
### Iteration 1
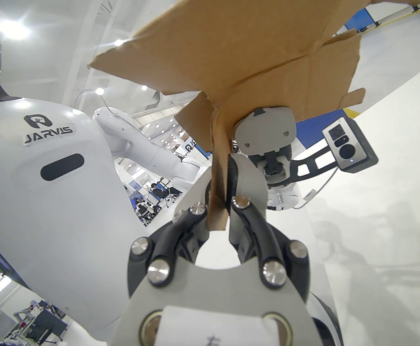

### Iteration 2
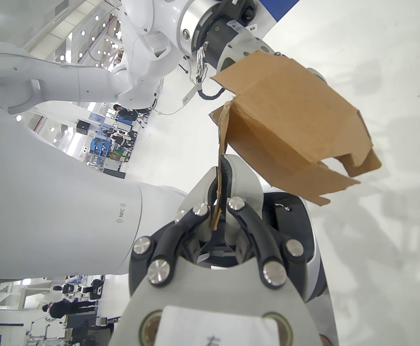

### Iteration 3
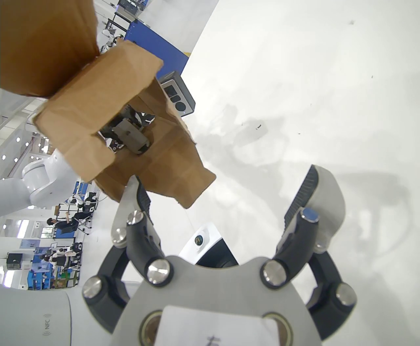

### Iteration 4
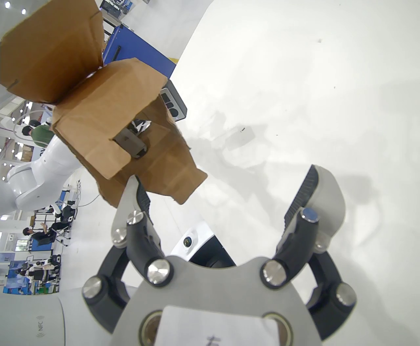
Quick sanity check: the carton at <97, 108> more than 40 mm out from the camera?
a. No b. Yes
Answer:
b
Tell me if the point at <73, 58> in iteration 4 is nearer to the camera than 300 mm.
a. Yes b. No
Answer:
a
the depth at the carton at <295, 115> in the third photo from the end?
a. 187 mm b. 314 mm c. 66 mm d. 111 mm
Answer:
d
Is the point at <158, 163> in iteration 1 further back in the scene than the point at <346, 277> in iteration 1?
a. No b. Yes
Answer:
b
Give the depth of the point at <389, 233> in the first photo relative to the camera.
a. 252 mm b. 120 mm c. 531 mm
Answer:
a
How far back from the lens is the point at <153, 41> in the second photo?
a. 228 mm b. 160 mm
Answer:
a
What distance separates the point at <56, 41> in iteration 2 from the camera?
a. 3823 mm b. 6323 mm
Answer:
a
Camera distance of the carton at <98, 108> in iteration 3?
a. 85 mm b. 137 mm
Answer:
a
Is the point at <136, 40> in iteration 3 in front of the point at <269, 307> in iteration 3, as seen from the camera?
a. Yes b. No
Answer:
b
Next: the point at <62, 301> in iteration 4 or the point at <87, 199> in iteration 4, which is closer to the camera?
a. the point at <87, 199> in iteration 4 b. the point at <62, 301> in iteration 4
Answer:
b
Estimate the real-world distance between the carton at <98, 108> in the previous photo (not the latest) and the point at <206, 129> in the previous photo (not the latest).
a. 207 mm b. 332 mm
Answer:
b
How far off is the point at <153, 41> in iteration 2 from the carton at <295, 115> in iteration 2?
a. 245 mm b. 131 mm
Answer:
a
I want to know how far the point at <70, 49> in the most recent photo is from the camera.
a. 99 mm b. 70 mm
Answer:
a
